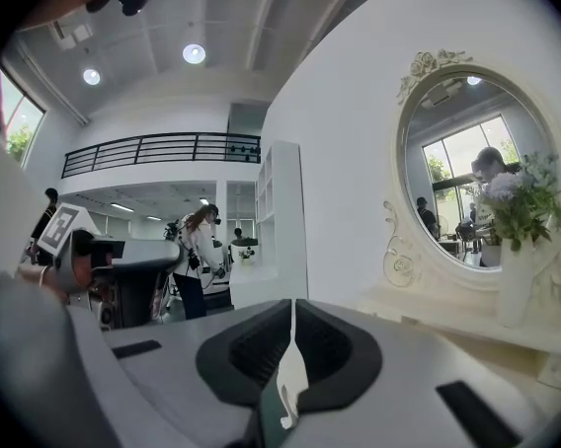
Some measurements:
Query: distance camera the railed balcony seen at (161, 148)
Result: 2804 mm
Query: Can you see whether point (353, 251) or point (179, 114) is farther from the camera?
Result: point (179, 114)
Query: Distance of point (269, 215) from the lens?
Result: 1307 mm
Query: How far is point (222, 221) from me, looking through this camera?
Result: 2975 mm
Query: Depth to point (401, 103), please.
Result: 325 mm
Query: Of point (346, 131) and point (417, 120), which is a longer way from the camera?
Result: point (346, 131)
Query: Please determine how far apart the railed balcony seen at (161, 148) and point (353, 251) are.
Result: 4241 mm
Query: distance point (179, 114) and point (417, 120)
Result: 4829 mm
